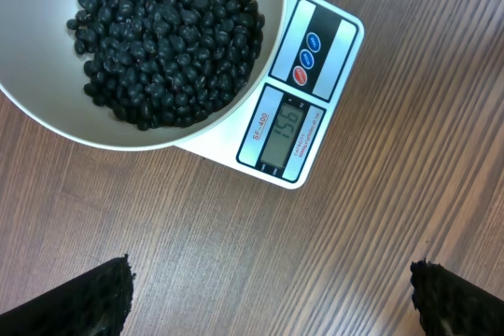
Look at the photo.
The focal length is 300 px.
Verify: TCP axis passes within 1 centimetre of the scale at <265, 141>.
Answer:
no
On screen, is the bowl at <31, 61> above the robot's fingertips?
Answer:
Yes.
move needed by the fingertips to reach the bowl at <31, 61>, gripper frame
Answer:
14.8 centimetres left, 5.1 centimetres up and 11.9 centimetres forward.
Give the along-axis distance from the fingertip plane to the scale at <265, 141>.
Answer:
Around 16.5 centimetres to go.
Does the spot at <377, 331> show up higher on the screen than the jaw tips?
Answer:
No.
